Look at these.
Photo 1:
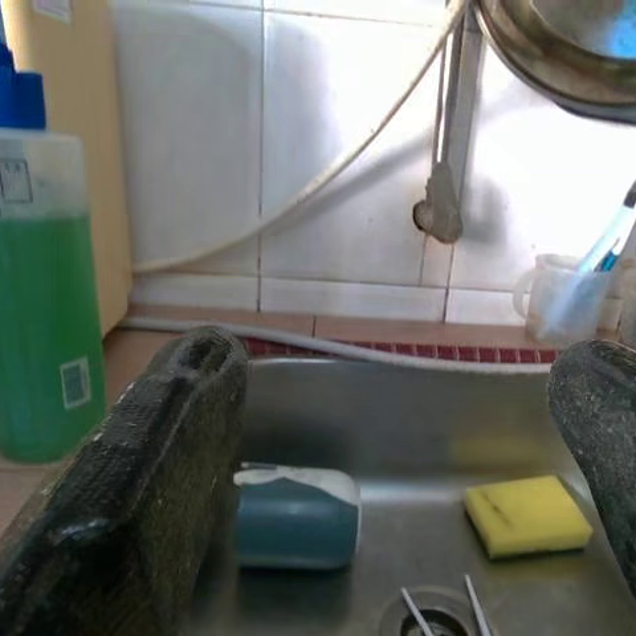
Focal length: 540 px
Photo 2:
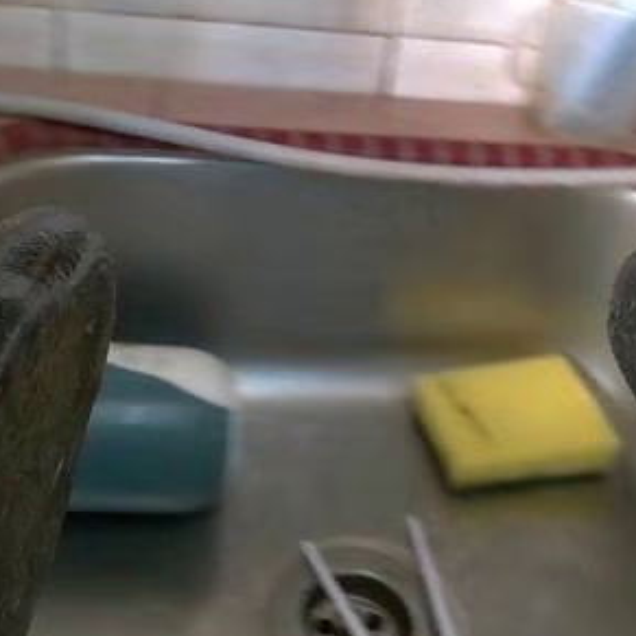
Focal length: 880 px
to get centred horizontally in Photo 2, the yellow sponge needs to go left.
